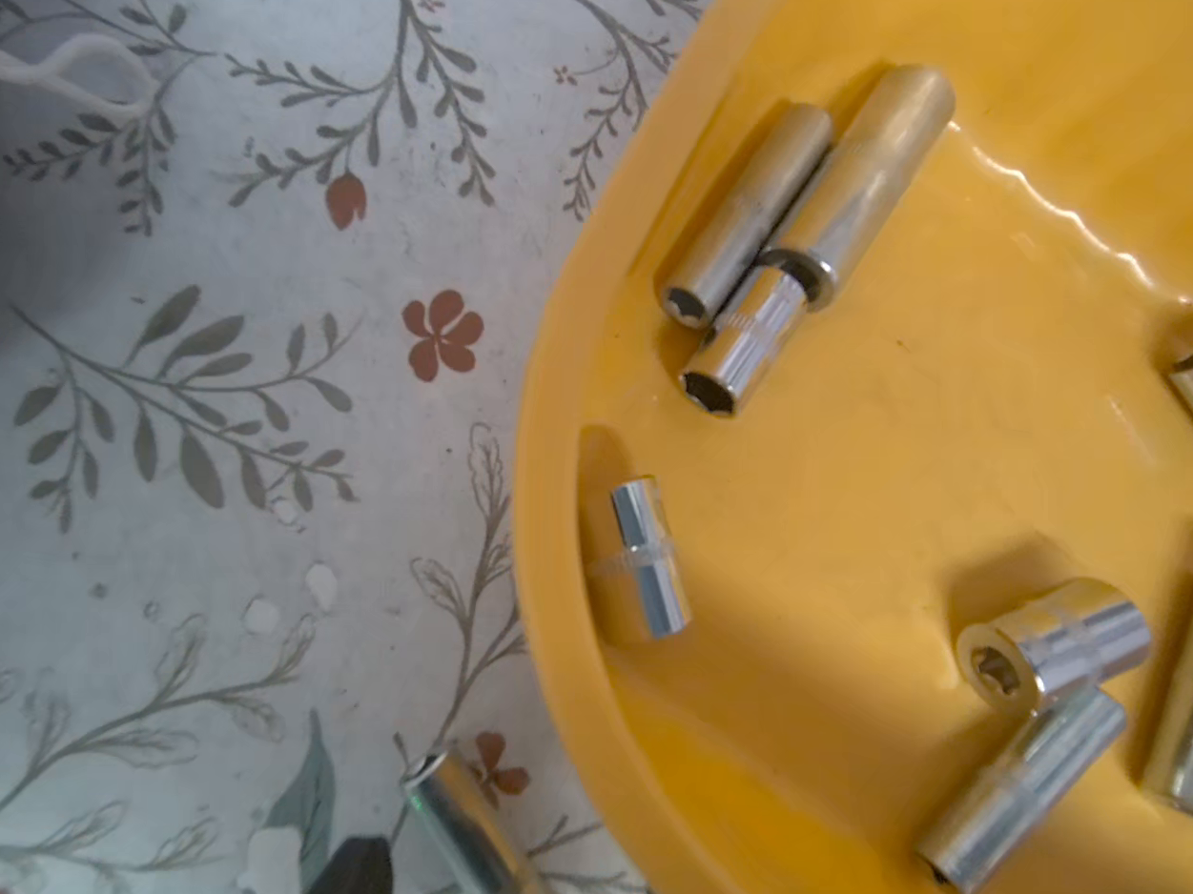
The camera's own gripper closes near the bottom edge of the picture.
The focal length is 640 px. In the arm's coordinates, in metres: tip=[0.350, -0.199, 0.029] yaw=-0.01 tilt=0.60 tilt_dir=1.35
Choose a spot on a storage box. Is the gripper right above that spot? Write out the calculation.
Storage box: pixel (1047, 137)
Going straight down, the gripper lands at: (515, 819)
Offset right in the picture ≈ 0.100 m
Offset up in the picture ≈ 0.119 m
Picture right, in the arm's axes = (cos(yaw), sin(yaw)) = (cos(-0.01), sin(-0.01)) = (1.000, -0.010)
Picture up, in the arm's axes = (-sin(yaw), cos(yaw)) = (0.010, 1.000)
Move = offset right × picture right + offset up × picture up = 0.100 × (1.000, -0.010) + 0.119 × (0.010, 1.000) = (0.101, 0.118) m
New position = tip + move = (0.350, -0.199) + (0.101, 0.118) = (0.451, -0.081) m
Distance to move = √(0.101² + 0.118²) = 0.155 m
Lined up (within 0.02 m)? 0.155 ≥ 0.02, so no
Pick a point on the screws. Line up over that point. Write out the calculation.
Screws: pixel (1058, 634)
Going straight down, the gripper lands at: (515, 819)
Offset right in the picture ≈ 0.102 m
Offset up in the picture ≈ 0.030 m
Picture right, in the arm's axes = (cos(yaw), sin(yaw)) = (cos(-0.01), sin(-0.01)) = (1.000, -0.010)
Picture up, in the arm's axes = (-sin(yaw), cos(yaw)) = (0.010, 1.000)
Move = offset right × picture right + offset up × picture up = 0.102 × (1.000, -0.010) + 0.030 × (0.010, 1.000) = (0.102, 0.029) m
New position = tip + move = (0.350, -0.199) + (0.102, 0.029) = (0.452, -0.170) m
Distance to move = √(0.102² + 0.029²) = 0.106 m
Lined up before moving (within 0.02 m)? 0.106 ≥ 0.02, so no
